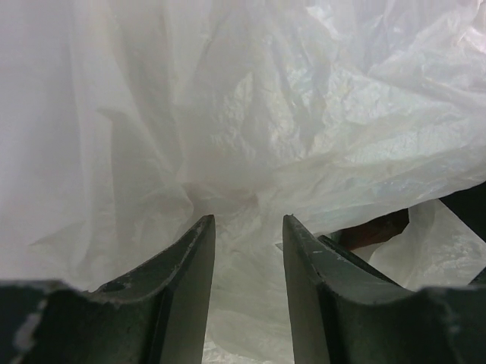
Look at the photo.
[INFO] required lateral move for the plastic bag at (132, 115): left
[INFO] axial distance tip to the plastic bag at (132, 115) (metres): 0.055
